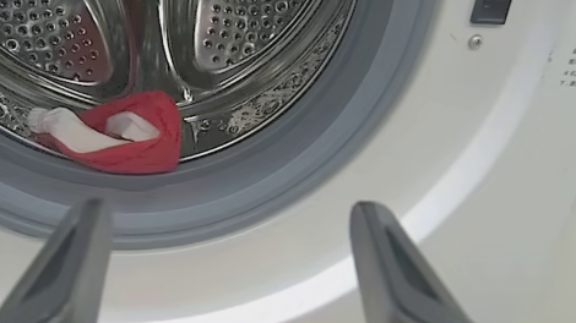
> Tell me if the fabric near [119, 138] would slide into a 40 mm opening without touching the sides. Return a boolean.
False
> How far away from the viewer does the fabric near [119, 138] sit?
409 mm
